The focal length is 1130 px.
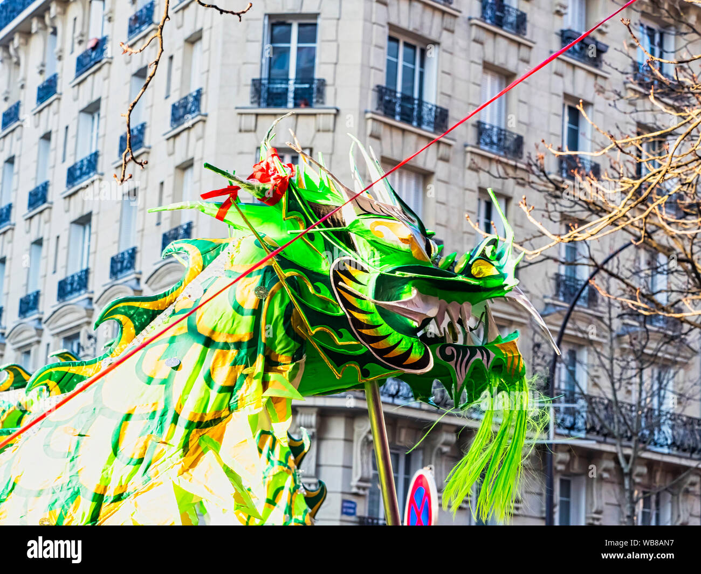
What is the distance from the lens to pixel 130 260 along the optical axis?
22.9 m

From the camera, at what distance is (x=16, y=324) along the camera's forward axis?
26.8m

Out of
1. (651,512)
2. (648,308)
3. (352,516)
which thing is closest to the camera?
(648,308)

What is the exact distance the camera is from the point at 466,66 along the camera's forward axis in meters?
23.6

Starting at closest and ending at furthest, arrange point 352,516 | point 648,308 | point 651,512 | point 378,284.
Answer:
point 378,284 < point 648,308 < point 352,516 < point 651,512

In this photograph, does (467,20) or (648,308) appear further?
(467,20)

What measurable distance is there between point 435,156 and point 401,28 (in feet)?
8.59

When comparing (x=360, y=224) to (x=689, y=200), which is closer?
(x=360, y=224)

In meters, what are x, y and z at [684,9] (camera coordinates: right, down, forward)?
(7.26, -6.03, 24.64)

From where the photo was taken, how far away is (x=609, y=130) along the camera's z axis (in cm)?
2530

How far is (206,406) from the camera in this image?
490 centimetres

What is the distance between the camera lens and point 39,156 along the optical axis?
27688 mm

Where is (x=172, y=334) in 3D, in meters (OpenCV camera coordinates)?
(-0.80, 0.21, 5.08)

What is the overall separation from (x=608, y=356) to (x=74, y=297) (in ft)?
38.3

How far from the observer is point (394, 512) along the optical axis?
5.19 meters

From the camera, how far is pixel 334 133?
21.4 metres

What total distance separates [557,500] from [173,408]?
20193mm

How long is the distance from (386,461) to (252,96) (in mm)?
17095

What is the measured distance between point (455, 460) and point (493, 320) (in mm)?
16726

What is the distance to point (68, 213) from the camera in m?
25.6

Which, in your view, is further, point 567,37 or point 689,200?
point 567,37

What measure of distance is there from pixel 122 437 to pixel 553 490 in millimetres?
18167

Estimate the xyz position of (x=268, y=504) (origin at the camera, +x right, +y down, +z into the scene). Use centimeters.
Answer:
(-36, 94, 491)
